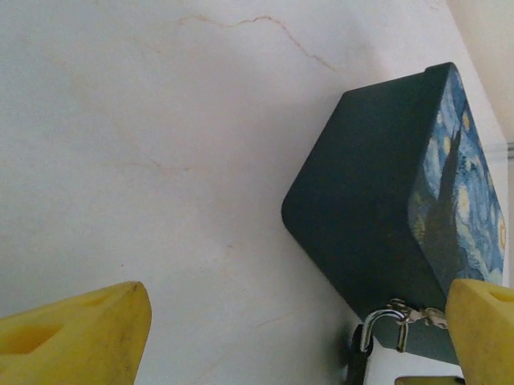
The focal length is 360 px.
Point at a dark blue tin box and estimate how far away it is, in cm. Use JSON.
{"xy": [373, 194], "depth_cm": 16.4}
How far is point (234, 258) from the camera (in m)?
0.17
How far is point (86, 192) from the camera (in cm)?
12.4
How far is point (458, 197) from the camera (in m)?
0.20
